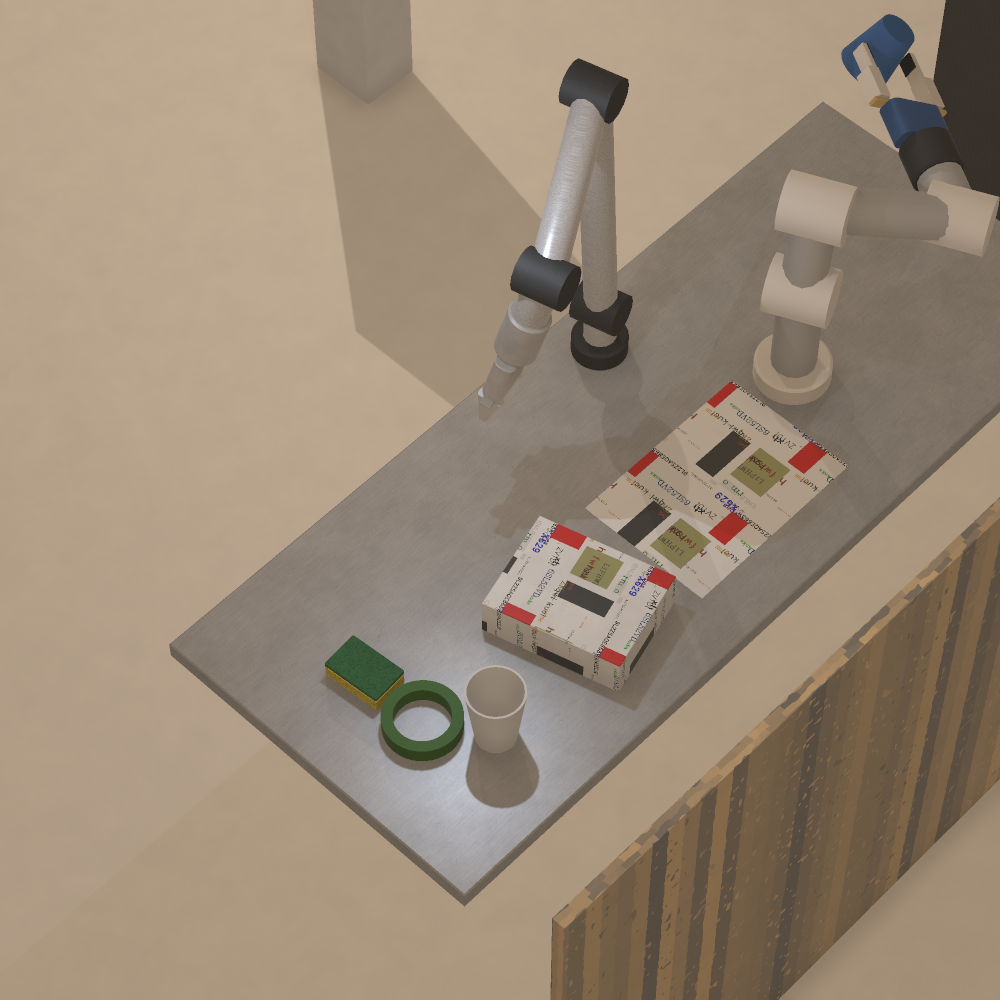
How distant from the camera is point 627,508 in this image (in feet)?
14.270

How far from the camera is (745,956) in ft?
14.606

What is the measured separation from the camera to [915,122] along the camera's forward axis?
4346 millimetres

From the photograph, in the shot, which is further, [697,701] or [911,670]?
[697,701]

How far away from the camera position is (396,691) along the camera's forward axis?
4.157m

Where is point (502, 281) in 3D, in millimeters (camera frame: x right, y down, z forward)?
(4, -369, 5486)

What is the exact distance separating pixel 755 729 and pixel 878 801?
0.588 meters

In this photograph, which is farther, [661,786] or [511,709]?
[661,786]

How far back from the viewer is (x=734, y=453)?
14.441ft

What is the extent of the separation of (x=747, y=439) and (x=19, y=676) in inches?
51.00

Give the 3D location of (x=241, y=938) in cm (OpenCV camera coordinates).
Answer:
(-37.9, 64.4, 477.3)

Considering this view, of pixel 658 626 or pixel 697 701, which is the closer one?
pixel 658 626

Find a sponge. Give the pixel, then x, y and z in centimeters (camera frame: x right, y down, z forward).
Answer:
(364, 672), at (-17.4, 22.1, 416.9)

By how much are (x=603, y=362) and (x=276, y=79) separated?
4.927 feet

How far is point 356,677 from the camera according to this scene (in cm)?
416.4

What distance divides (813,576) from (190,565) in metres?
1.248

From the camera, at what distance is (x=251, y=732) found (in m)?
4.976

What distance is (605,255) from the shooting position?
428.7cm
